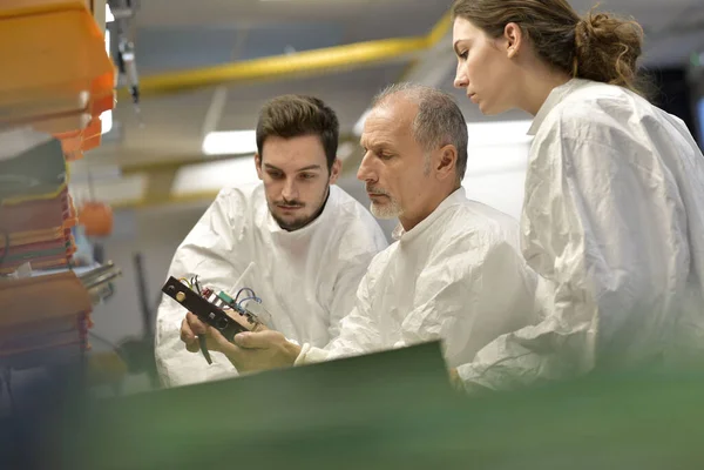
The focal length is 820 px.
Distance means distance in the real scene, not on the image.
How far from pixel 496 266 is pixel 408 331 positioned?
206mm

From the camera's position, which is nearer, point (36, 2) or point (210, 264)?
point (36, 2)

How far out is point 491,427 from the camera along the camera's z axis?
0.26 metres

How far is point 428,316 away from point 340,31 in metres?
4.25

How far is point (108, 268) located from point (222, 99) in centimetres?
450

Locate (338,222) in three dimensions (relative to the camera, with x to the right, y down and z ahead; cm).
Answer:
(-4, -3, 223)

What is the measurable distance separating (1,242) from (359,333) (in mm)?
791

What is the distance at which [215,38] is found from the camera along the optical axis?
5273 millimetres

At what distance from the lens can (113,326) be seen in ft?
18.5

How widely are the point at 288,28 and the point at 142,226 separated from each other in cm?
287

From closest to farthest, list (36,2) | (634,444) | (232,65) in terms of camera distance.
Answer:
1. (634,444)
2. (36,2)
3. (232,65)

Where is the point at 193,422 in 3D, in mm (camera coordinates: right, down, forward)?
(-53, 62, 272)

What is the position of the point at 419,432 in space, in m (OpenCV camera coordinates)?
(0.02, 0.06, 0.26)

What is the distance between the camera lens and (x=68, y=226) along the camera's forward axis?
158 cm

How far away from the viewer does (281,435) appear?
0.26m

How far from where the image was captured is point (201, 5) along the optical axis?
15.6 ft

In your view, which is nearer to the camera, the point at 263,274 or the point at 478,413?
the point at 478,413

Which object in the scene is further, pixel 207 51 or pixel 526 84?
pixel 207 51

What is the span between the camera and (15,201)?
0.79 meters

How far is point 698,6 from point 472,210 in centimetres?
476

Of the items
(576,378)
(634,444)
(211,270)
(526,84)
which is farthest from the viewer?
(211,270)

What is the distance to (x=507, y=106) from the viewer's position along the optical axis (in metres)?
1.56

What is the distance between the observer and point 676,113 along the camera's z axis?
6.77m
